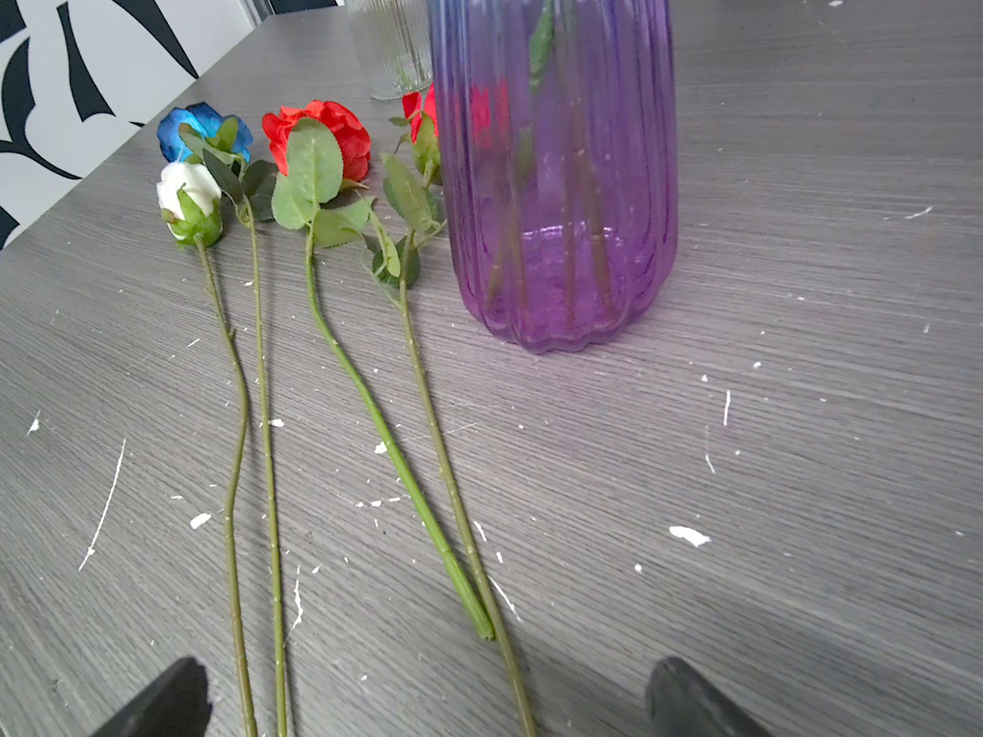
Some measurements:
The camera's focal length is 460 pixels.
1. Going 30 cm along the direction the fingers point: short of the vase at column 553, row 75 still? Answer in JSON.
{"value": false}
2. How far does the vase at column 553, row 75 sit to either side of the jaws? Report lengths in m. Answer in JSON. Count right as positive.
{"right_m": 0.045}
